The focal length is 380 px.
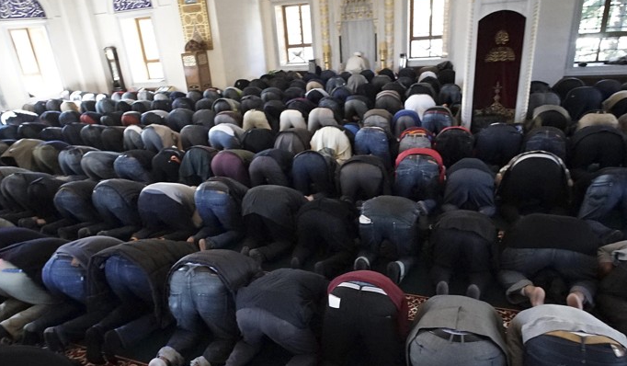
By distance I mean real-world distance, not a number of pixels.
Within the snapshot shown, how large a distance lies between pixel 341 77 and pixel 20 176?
247 inches

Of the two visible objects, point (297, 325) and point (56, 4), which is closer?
point (297, 325)

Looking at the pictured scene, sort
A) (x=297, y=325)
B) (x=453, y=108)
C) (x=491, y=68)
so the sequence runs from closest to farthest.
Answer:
(x=297, y=325), (x=491, y=68), (x=453, y=108)

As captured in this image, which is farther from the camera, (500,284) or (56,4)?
(56,4)

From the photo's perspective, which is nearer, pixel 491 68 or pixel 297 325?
pixel 297 325

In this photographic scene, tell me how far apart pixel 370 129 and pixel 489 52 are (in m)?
2.20

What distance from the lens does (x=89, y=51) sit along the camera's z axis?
10156 mm

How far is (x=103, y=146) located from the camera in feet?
18.7

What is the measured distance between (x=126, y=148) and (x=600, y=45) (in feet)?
28.9

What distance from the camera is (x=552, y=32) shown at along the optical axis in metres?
7.35

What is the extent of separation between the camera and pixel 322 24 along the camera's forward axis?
10158 millimetres

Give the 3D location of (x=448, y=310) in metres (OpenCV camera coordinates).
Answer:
(0.61, 0.56, 1.82)

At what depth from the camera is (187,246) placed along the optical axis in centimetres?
271

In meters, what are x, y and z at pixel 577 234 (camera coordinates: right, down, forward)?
(1.60, 0.29, 2.42)

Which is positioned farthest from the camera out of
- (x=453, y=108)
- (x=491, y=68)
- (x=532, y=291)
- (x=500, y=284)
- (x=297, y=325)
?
(x=453, y=108)

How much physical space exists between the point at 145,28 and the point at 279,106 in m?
6.45

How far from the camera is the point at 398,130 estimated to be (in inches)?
196

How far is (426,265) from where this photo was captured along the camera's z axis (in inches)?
125

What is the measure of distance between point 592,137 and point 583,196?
2.20 feet

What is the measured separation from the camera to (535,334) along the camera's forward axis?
1.69m

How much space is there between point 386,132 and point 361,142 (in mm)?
435

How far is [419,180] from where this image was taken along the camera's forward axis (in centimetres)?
352

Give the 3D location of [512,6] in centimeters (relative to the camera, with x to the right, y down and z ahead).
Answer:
(248, -226, 467)
